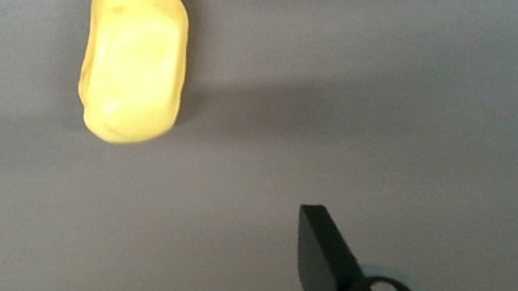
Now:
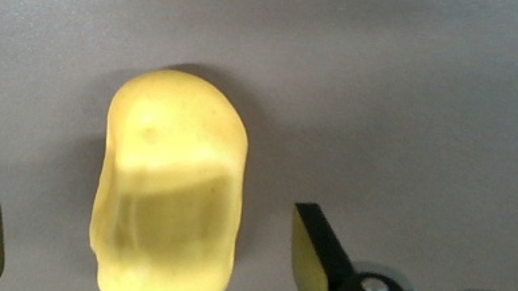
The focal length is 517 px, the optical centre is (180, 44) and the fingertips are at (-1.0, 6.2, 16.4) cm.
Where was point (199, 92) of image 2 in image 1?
out of view
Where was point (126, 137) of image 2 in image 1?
[103, 13]
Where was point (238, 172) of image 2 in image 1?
[179, 38]
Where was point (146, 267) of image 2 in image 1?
[117, 101]
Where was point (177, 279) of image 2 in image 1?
[137, 108]
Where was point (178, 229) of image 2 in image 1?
[138, 73]
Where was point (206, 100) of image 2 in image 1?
out of view
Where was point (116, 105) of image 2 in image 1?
out of view
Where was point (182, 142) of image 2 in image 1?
[140, 15]
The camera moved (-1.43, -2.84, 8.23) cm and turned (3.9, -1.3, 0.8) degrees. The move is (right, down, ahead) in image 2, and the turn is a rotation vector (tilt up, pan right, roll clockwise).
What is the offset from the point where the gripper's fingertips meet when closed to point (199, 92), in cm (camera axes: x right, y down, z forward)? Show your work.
Same point in image 1: out of view, so can't triangulate
Estimated depth ≈ 17.7 cm
Right of the camera = (x − centre x) × depth ÷ focal length = (199 − 180) × 17.7 ÷ 517 = 0.7 cm
Down from the camera = (y − centre y) × depth ÷ focal length = (92 − 44) × 17.7 ÷ 517 = 1.6 cm
From the fingertips = (right, down, depth) − fingertips = (0.7, 1.6, 17.7) − (-1.0, 6.2, 16.4) = (1.7, -4.6, 1.3) cm
Between the fingers? no
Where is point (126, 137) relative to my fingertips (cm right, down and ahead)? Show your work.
Same point in image 1: (103, 13)
Lens distortion: small
Corrected for the turn = (103, 13) rotated by (-3.9, 1.3, -0.8) degrees = (115, 49)
Parallax in y = 49 − 137 = -88 px
Pixels from centre = 49 − 44 = 5 px
Depth = (focal length × move down − pixels from centre × move ahead) ÷ parallax = (517 × (-2.84) − 5 × 8.23) ÷ (-88) = (-1468.28 − 41.15) ÷ (-88) = -1509.43 ÷ (-88) = 17.2 cm
Right of the camera = (x − centre x) × depth ÷ focal length = (126 − 180) × 17.2 ÷ 517 = -1.8 cm
Down from the camera = (y − centre y) × depth ÷ focal length = (137 − 44) × 17.2 ÷ 517 = 3.1 cm
From the fingertips = (right, down, depth) − fingertips = (-1.8, 3.1, 17.2) − (-1.0, 6.2, 16.4) = (-0.8, -3.1, 0.8) cm
Between the fingers? no
